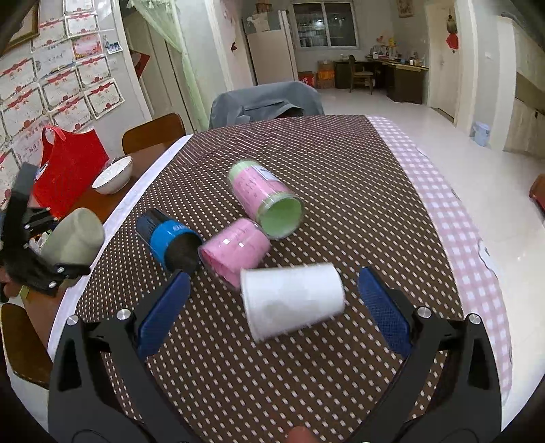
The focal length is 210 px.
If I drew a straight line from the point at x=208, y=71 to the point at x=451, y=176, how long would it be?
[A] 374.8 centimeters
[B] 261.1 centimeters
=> B
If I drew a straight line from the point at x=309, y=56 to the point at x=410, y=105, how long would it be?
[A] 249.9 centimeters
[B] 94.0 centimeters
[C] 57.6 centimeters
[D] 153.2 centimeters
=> A
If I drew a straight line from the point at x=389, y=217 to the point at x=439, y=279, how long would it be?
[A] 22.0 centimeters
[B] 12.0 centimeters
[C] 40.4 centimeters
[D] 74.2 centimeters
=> B
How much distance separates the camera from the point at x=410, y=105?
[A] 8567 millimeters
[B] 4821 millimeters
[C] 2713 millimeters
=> C
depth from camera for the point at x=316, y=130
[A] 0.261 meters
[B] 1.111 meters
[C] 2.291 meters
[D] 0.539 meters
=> D
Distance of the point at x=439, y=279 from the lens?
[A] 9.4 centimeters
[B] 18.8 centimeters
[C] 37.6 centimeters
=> B
